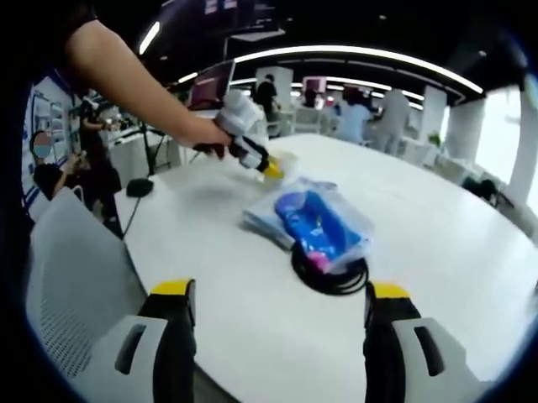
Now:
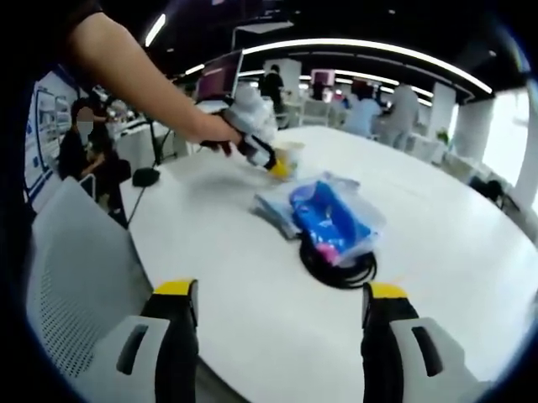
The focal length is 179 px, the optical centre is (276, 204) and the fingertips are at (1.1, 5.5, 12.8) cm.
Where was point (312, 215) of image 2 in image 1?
[303, 224]
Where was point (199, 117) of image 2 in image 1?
[191, 121]
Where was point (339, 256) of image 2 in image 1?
[330, 263]
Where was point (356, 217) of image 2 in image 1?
[346, 225]
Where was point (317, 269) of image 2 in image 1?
[309, 278]
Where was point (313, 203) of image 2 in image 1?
[304, 212]
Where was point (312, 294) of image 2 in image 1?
[305, 302]
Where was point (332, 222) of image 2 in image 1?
[323, 231]
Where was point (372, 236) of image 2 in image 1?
[362, 243]
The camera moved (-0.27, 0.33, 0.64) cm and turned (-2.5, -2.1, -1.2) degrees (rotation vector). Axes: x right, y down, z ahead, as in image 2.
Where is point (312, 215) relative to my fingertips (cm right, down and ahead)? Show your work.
In image 1: (303, 224)
Lens distortion: small
Corrected for the turn = (303, 224) rotated by (2.5, 2.1, 1.2) degrees = (309, 217)
Disparity in x = 309 - 312 = -3 px, too small to triangulate
Depth by eye ~ 26.9 cm
Right of the camera = (x - centre x) * depth / focal length = (312 - 276) * 26.9 / 179 = 5.4 cm
Down from the camera = (y - centre y) * depth / focal length = (215 - 204) * 26.9 / 179 = 1.7 cm
From the fingertips = (right, down, depth) - fingertips = (5.4, 1.7, 26.9) - (1.1, 5.5, 12.8) = (4.3, -3.8, 14.1) cm
Would the fingertips close on that exact spot? no
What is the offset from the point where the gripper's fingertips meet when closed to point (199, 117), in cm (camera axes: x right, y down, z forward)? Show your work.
In image 1: (191, 121)
Lens distortion: too large to triangulate
Depth by eye ~ 24.8 cm
Right of the camera ~ -12.6 cm
Down from the camera ~ -14.2 cm
From the fingertips = (right, down, depth) - fingertips = (-12.6, -14.2, 24.8) - (1.1, 5.5, 12.8) = (-13.7, -19.7, 12.0) cm
Would the fingertips close on that exact spot? no
